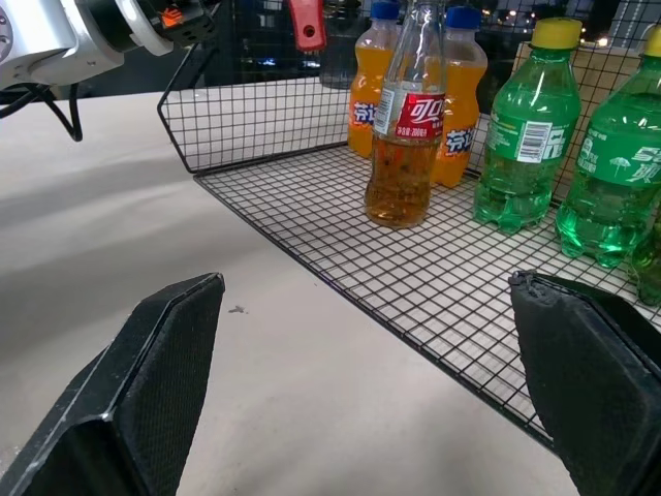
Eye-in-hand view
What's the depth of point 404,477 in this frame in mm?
161 mm
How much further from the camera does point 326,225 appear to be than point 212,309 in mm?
247 mm
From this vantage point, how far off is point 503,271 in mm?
300 mm
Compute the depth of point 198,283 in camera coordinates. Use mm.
89 mm
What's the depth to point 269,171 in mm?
432 mm
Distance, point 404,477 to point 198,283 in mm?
126 mm
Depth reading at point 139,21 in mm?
246 mm
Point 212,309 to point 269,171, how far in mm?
354 mm
